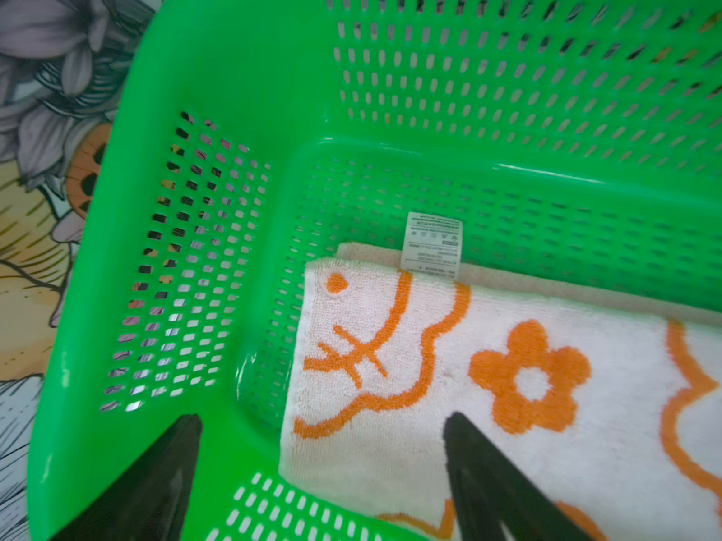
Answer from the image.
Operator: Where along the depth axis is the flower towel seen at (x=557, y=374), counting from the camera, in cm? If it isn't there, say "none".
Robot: 16.1 centimetres
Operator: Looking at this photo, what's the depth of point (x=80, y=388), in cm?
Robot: 10.6 centimetres
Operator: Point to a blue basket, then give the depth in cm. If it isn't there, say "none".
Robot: none
